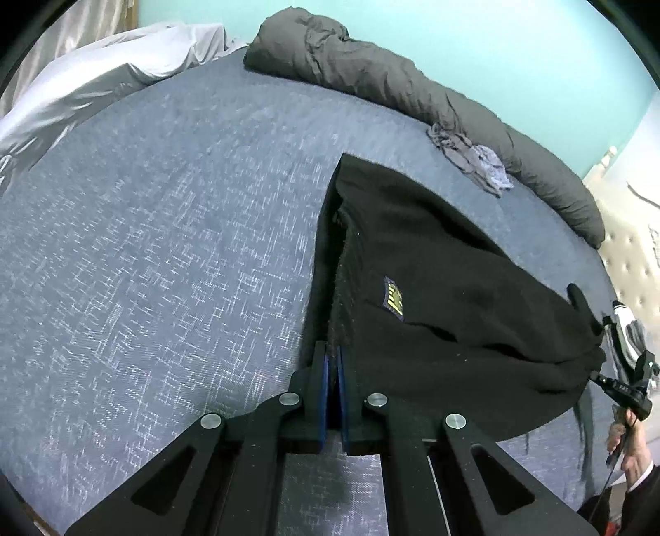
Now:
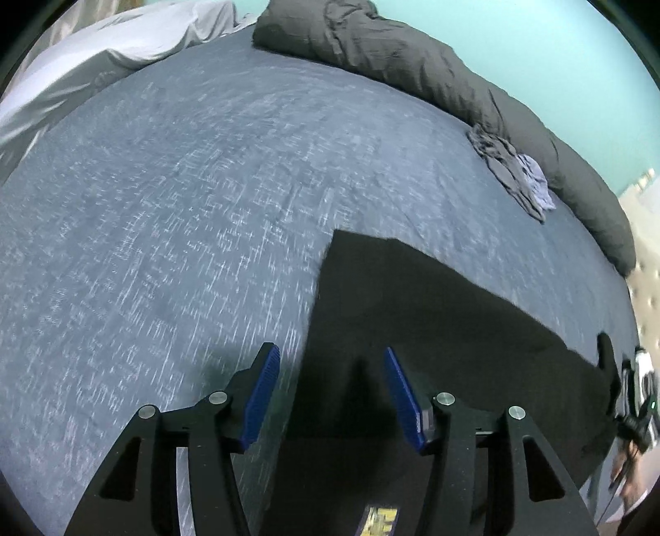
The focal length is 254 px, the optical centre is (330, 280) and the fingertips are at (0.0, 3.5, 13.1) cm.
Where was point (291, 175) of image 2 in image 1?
[291, 157]
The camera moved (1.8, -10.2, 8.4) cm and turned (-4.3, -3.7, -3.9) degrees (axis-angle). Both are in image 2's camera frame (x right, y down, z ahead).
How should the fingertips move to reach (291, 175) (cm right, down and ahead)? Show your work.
Same point in image 1: (291, 157)
Lens distortion: too large to triangulate
Depth by eye: about 24.8 cm
Right of the camera: about -4.1 cm
Down from the camera: about -11.0 cm
Offset = (right, down, depth) - fingertips = (-4.1, -11.0, 24.8) - (0.0, 3.5, 13.1) = (-4.1, -14.5, 11.7) cm
Between the fingers? no
